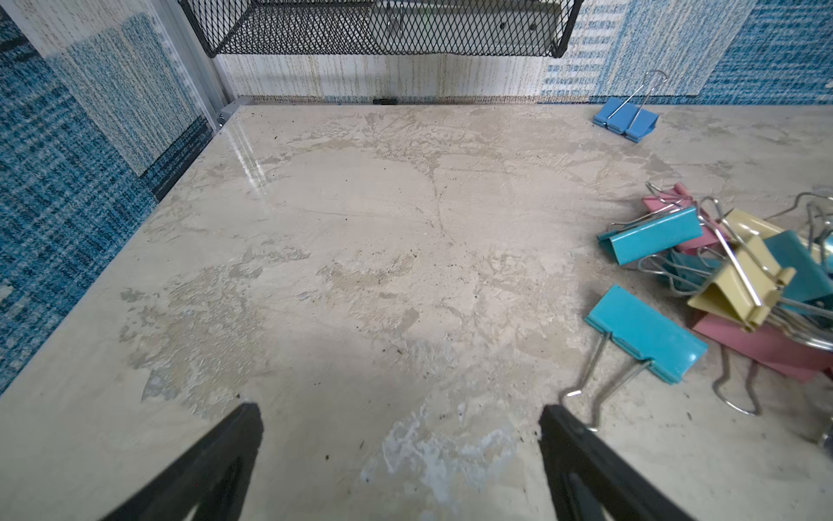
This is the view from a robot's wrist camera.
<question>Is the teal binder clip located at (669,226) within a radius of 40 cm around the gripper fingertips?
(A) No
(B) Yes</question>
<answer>B</answer>
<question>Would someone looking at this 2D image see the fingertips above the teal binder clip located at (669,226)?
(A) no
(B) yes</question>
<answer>A</answer>
